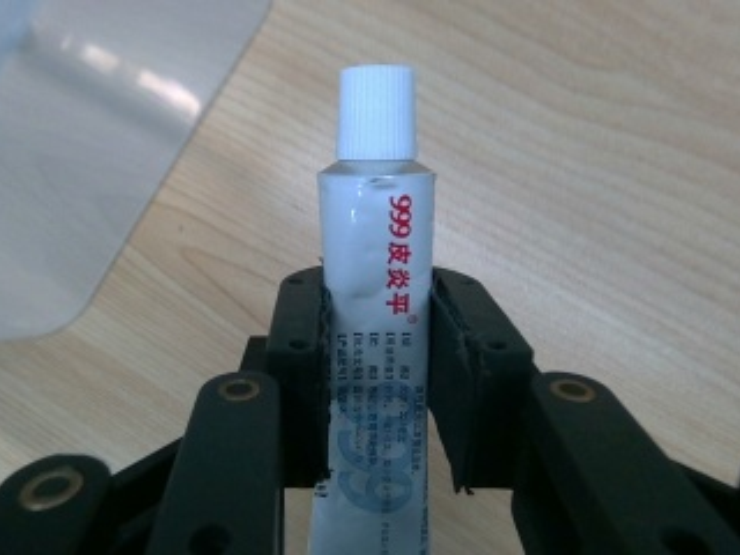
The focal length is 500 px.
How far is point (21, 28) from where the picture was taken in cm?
18.4

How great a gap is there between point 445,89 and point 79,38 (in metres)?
0.14

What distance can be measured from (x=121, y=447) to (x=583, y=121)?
7.93 inches

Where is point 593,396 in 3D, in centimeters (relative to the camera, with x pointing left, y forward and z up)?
(-3.1, 7.2, -1.7)

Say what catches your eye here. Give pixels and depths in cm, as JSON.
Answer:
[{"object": "white capped ointment tube", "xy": [378, 287], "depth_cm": 9.1}]

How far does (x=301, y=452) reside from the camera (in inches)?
3.11

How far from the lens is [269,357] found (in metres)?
0.07

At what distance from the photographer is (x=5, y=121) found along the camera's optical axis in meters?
0.18

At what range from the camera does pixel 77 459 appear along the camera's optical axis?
0.06m

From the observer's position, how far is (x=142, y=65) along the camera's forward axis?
18.3cm

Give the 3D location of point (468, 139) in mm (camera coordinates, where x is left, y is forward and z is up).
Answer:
(-34, 180, 49)

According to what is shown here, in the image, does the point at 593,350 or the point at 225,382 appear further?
the point at 593,350

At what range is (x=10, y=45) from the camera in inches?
7.24

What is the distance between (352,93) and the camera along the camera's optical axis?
0.297ft

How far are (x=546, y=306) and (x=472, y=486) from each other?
0.11 metres

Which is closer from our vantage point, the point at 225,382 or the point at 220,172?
the point at 225,382

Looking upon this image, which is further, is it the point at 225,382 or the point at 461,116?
the point at 461,116

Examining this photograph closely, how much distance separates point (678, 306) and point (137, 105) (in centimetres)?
20.4
